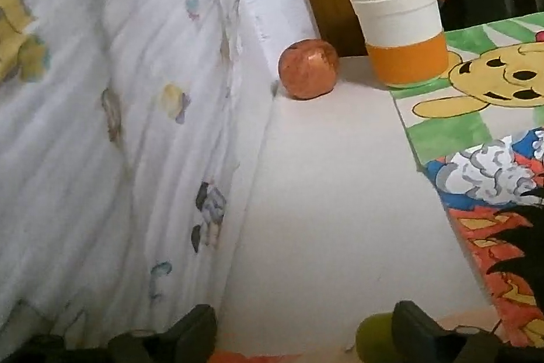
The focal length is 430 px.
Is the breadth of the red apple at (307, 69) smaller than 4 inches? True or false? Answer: True.
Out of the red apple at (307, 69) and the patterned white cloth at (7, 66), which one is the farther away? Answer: The red apple.
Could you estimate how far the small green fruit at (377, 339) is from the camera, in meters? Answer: 0.164 meters.
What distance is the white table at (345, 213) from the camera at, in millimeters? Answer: 272 millimeters.
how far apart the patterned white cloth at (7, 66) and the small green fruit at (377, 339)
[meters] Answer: 0.154 meters.
